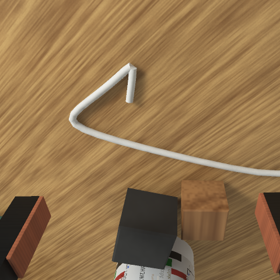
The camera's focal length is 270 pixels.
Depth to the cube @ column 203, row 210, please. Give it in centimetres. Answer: about 16.6 cm
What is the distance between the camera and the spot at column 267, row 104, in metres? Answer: about 0.153 m
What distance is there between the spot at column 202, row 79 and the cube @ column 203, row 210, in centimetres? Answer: about 8.0 cm
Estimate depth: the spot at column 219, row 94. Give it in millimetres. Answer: about 154 mm
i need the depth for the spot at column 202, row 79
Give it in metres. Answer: about 0.151 m
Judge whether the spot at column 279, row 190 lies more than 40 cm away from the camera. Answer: no
